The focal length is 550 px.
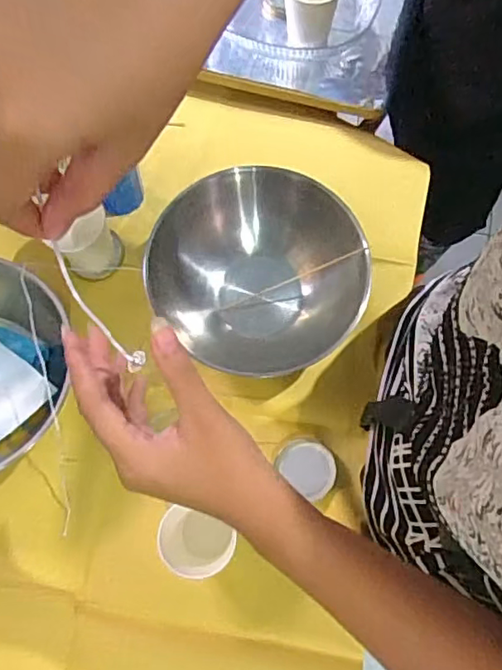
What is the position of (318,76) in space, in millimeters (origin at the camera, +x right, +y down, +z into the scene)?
(95, -343, 732)

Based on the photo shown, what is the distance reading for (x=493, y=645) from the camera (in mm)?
286

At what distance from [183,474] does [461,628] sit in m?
0.173

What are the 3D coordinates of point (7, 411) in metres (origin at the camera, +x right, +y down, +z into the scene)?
(-0.258, 0.083, 0.623)

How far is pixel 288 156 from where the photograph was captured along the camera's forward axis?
741mm

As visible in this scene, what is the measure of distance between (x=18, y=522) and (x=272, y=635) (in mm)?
299

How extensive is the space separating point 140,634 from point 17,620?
0.423 ft

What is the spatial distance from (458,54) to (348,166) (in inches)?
9.02

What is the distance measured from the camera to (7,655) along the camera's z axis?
0.589m

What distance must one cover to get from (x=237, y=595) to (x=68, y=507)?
0.682ft

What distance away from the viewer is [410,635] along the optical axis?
11.49 inches

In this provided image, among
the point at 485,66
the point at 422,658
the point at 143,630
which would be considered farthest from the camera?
the point at 485,66

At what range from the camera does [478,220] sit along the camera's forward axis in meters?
1.037

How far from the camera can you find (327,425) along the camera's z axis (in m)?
0.634

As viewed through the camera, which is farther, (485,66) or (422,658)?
(485,66)

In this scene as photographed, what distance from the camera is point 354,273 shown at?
23.71 inches

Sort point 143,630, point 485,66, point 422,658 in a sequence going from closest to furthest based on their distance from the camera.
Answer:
1. point 422,658
2. point 143,630
3. point 485,66

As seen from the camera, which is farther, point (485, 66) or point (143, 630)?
point (485, 66)

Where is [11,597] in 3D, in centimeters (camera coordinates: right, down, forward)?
(-24.8, 27.7, 60.4)

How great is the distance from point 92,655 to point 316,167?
2.058 feet

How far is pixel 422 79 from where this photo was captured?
809 mm

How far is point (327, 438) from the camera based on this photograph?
0.633 meters
